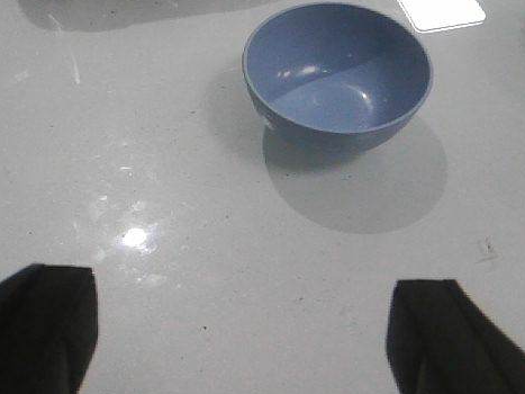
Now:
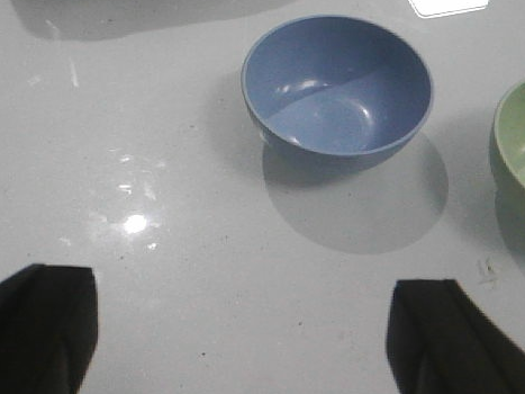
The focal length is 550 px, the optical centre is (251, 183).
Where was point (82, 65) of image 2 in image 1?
[84, 54]
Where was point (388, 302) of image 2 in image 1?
[389, 279]
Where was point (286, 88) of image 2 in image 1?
[286, 73]
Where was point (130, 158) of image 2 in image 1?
[131, 143]
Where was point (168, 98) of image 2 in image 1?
[169, 85]
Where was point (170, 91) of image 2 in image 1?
[171, 79]
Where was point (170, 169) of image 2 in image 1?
[171, 152]
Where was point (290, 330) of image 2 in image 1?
[292, 306]
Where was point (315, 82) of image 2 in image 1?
[315, 69]
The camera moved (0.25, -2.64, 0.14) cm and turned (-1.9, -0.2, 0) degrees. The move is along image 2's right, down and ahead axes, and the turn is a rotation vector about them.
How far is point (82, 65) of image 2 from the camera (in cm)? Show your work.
In image 1: (84, 54)
Lens distortion: small
Corrected for the turn = (84, 54) rotated by (1.9, 0.2, 0) degrees = (85, 35)
Shift in y = 35 - 65 = -30 px
Pixels from centre = 35 - 183 = -148 px
Depth = (focal length * move down - pixels from centre * move ahead) / shift = (550 * (-2.64) - (-148) * 0.14) / (-30) = (-1452 - (-20.72)) / (-30) = -1431.28 / (-30) = 47.7 cm
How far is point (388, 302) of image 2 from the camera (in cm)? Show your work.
In image 1: (389, 279)
Lens distortion: small
Corrected for the turn = (389, 279) rotated by (1.9, 0.2, 0) degrees = (390, 260)
Shift in y = 260 - 302 = -42 px
Pixels from centre = 260 - 183 = 77 px
Depth = (focal length * move down - pixels from centre * move ahead) / shift = (550 * (-2.64) - 77 * 0.14) / (-42) = (-1452 - 10.78) / (-42) = -1462.78 / (-42) = 34.8 cm
